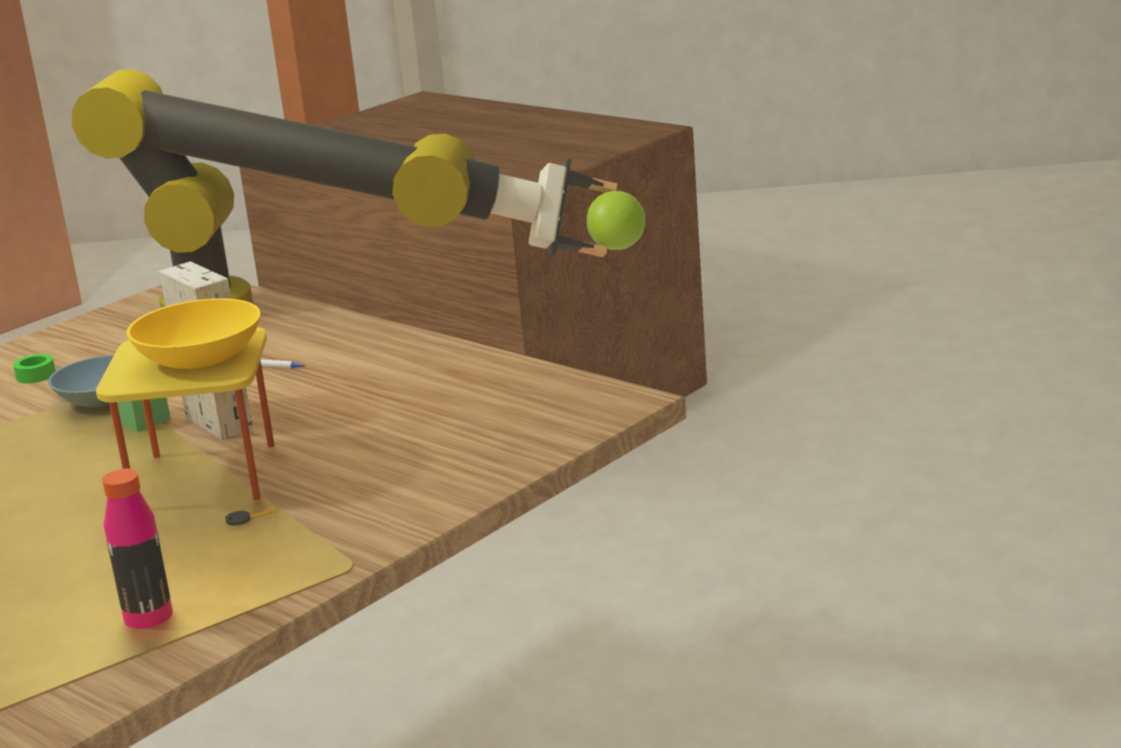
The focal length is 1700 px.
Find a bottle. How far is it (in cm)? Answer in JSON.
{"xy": [135, 552], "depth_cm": 143.7}
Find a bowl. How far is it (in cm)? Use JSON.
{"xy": [194, 329], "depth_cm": 172.6}
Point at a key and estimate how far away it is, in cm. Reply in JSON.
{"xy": [246, 516], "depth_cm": 164.0}
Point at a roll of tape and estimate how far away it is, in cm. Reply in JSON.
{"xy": [34, 368], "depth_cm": 202.0}
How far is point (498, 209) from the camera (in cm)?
205.4
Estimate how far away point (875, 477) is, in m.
3.275
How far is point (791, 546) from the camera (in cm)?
305.6
